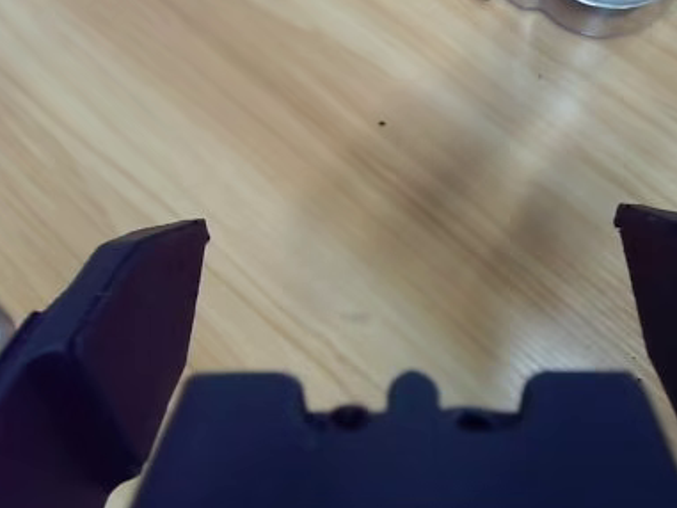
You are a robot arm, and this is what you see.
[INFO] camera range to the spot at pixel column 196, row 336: 265 millimeters
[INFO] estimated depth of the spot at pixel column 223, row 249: 265 millimeters
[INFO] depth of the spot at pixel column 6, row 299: 295 millimeters
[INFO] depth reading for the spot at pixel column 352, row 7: 257 millimeters
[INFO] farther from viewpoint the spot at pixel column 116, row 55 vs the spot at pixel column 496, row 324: the spot at pixel column 116, row 55
